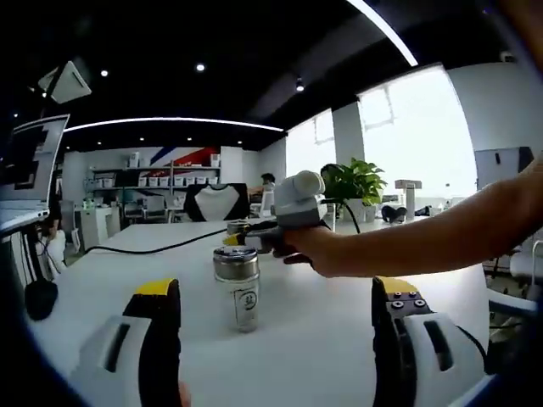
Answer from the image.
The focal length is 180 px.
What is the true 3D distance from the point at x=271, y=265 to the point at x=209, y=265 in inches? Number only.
5.2
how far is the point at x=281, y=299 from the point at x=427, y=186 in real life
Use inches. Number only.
95.0
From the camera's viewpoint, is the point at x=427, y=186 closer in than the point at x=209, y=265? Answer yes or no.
no
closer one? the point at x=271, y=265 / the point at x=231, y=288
point at x=231, y=288
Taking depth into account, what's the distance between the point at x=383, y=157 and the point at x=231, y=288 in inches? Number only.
108.5
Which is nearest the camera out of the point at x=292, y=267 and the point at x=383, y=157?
point at x=292, y=267
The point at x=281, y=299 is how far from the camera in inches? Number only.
8.6
